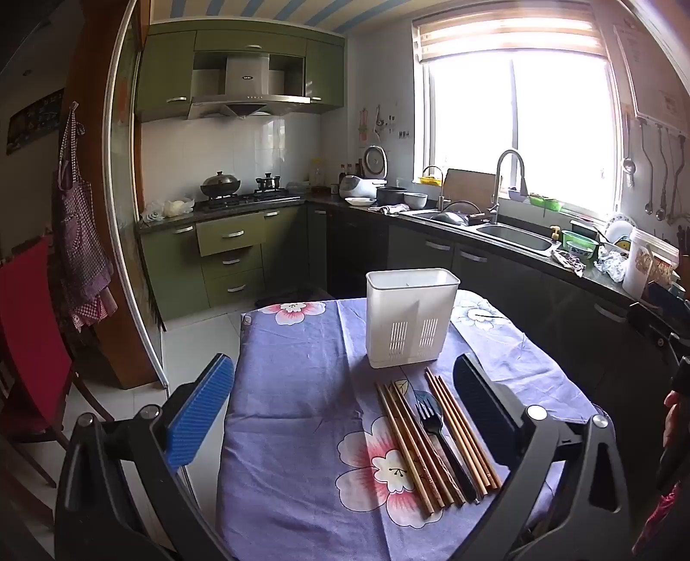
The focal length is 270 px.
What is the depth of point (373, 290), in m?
0.373
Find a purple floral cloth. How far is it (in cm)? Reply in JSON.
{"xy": [298, 388], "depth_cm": 39.6}
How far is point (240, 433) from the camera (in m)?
0.307
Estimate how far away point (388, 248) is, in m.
1.395
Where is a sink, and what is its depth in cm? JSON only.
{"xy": [512, 235], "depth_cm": 115.5}
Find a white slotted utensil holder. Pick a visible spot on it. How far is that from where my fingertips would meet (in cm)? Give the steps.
Where the fingertips would meet: pixel (342, 352), depth ~ 13.1 cm
White slotted utensil holder: pixel (411, 317), depth ~ 39.6 cm
Ahead = object depth - fingertip depth = 39.6 - 13.1 = 26.5 cm
Right of the fingertips ~ 10.6 cm
Down from the fingertips ~ 1.8 cm
Total distance = sqrt(ahead**2 + right**2 + down**2) = sqrt(26.5**2 + 10.6**2 + 1.8**2) = 28.6 cm
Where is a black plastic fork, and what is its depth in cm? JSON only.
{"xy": [444, 444], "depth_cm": 28.4}
